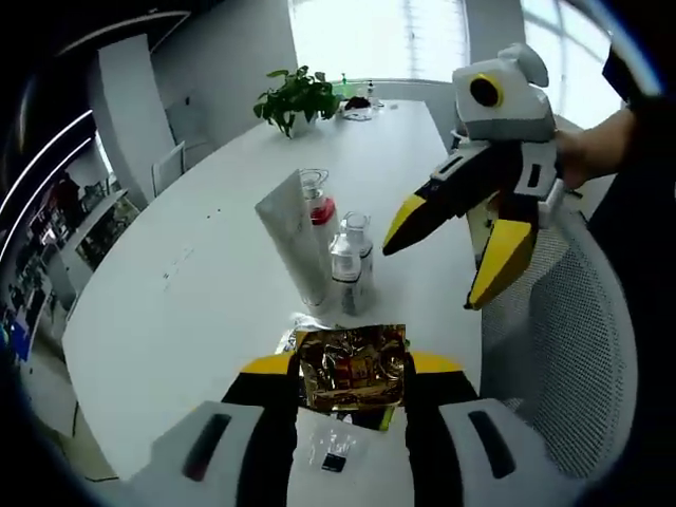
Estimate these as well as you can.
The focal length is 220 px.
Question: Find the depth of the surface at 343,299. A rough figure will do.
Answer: 10 in

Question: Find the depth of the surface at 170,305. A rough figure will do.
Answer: 13 in

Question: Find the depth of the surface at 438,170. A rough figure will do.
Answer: 7 in

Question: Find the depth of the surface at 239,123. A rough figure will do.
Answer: 90 in

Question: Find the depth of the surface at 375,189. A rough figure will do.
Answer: 20 in

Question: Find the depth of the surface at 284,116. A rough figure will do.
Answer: 32 in

